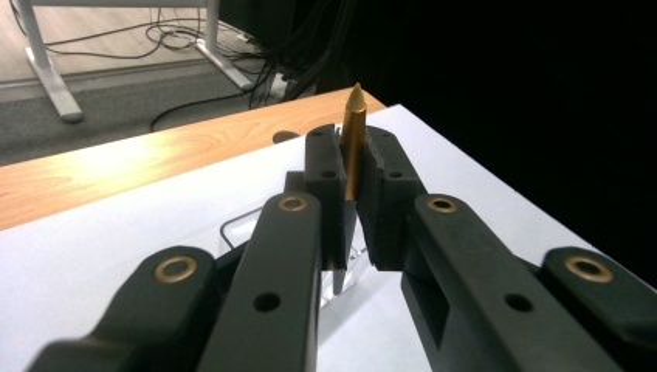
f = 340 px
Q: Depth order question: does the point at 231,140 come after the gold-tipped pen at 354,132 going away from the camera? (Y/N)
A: Y
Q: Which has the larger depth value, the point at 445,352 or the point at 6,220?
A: the point at 6,220
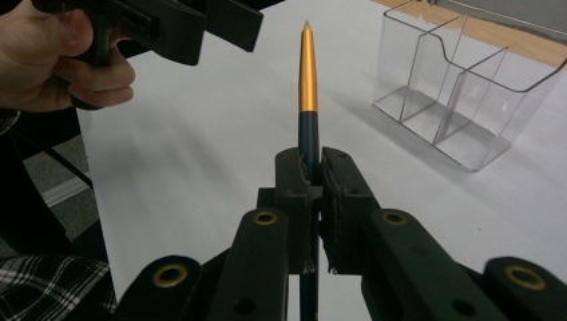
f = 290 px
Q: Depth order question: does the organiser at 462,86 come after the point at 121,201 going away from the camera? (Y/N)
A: N
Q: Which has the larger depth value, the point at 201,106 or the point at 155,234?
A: the point at 201,106
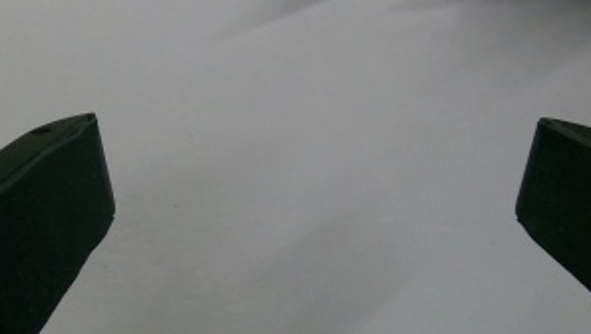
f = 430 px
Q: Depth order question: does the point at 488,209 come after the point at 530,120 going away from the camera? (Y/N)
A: N
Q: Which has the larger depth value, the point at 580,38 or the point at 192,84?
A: the point at 580,38
